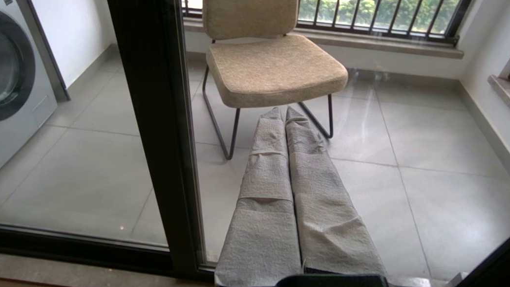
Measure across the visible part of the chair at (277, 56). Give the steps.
Real span ≈ 65.4 cm
Edge pixels: (206, 57), (333, 56)
Apparent span = sqrt((333 - 206)^2 + (57 - 56)^2) = 127 px
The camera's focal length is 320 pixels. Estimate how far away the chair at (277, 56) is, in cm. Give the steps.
Depth = focal length * real span / apparent span = 320 * 65.4 / 127 = 164.8 cm
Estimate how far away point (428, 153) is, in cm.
174.7
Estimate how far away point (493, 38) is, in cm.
191.0
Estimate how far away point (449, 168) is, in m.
1.669
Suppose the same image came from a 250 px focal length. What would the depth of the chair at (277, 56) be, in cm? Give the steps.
Depth = focal length * real span / apparent span = 250 * 65.4 / 127 = 128.7 cm
